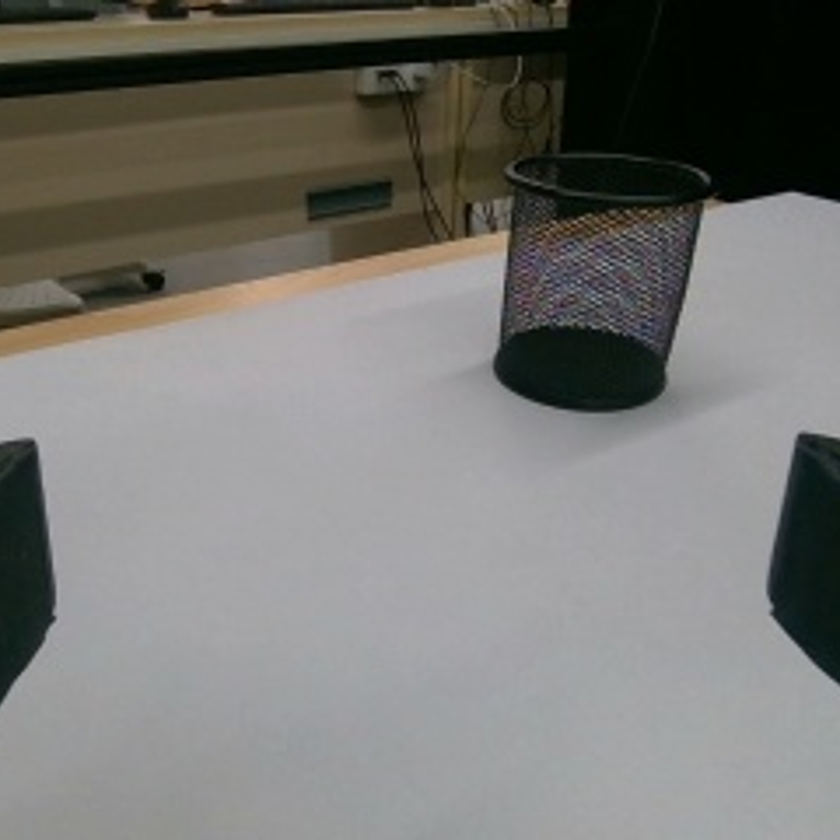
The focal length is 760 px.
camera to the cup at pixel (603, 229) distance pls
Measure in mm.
306
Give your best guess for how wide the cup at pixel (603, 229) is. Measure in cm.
8
